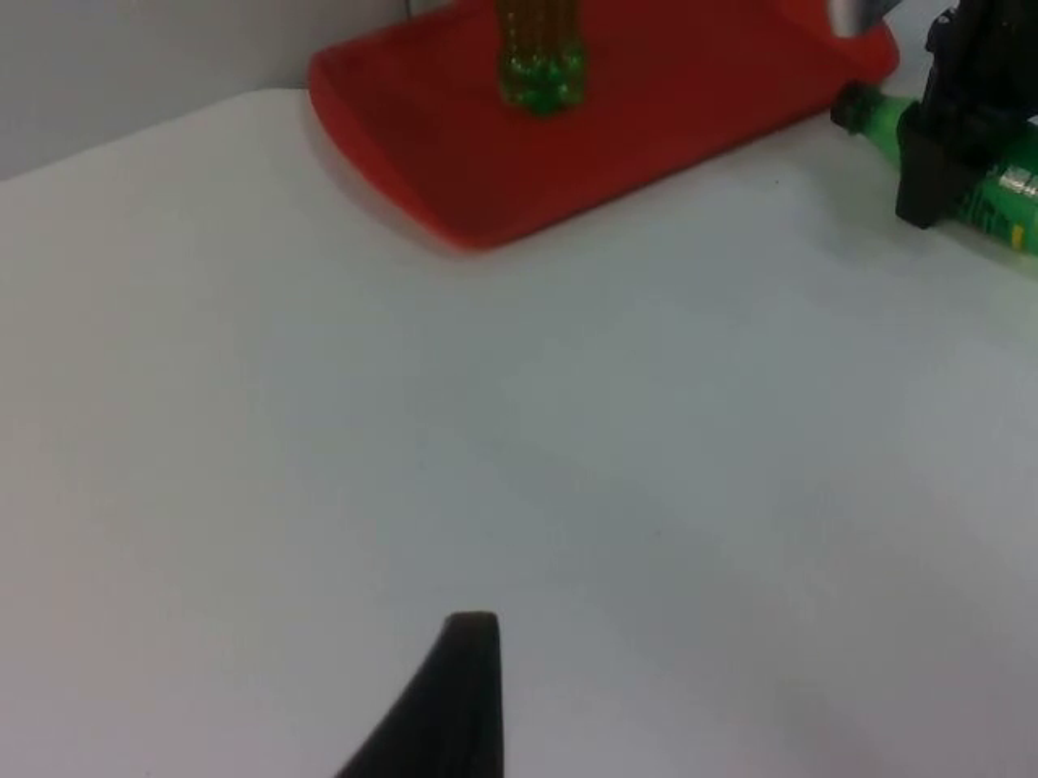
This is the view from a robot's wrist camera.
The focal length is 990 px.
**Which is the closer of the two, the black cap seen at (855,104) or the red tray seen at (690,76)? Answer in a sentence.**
The nearer to the camera, of the black cap seen at (855,104) and the red tray seen at (690,76), is the black cap.

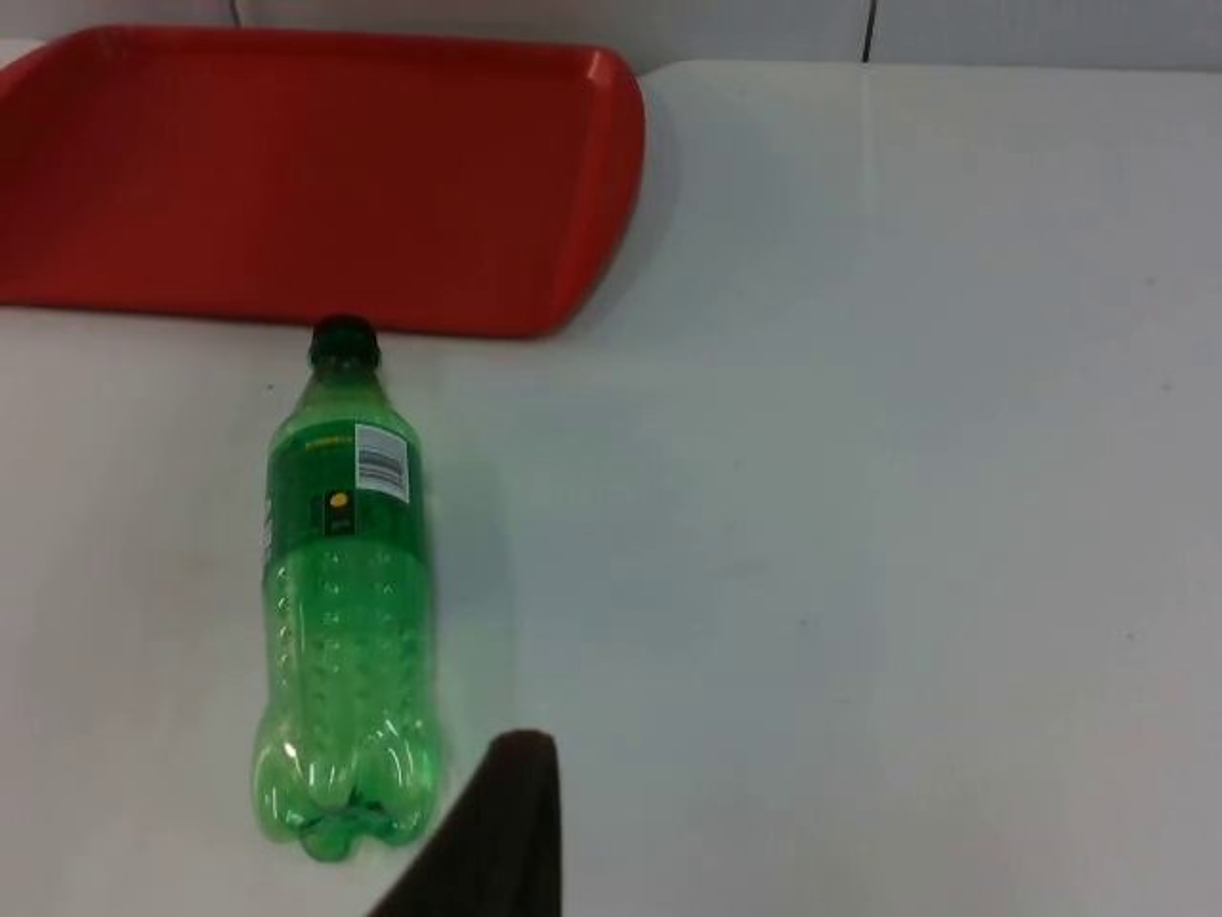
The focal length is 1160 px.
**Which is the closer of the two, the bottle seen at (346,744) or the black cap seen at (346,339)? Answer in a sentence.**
The nearer to the camera, of the bottle seen at (346,744) and the black cap seen at (346,339), is the bottle.

